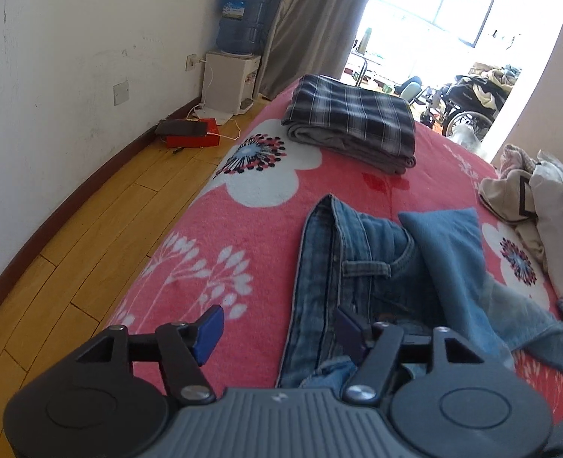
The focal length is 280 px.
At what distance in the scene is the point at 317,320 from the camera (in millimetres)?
245

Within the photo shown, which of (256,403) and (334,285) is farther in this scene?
(334,285)

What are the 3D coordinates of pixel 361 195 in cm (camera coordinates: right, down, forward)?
(11.9, -5.1, 40.5)

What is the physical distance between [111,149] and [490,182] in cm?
130.5

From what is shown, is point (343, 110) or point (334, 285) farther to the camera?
point (343, 110)

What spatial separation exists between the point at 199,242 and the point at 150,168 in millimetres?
953

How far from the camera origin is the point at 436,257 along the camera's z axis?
0.850 feet

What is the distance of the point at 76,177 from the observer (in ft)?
2.67

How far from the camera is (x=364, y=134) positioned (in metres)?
0.44

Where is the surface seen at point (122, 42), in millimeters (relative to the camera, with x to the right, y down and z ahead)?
(-568, -685, 729)

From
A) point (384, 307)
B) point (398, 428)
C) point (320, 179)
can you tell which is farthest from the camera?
point (320, 179)

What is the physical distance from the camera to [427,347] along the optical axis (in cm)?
8.0

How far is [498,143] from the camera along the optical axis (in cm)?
144.4

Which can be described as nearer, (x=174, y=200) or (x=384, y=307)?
(x=384, y=307)

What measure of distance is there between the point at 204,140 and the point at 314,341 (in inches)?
46.47

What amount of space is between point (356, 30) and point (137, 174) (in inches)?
54.30

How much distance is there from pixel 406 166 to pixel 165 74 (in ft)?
3.74

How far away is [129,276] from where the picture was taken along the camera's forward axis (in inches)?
29.82

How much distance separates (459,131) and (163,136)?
1947mm

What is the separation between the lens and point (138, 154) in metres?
1.13

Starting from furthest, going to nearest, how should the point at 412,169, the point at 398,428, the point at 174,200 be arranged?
the point at 174,200 > the point at 412,169 > the point at 398,428

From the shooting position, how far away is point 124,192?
962 millimetres

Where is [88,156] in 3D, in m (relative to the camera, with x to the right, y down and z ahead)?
(-0.712, -0.278, 0.840)
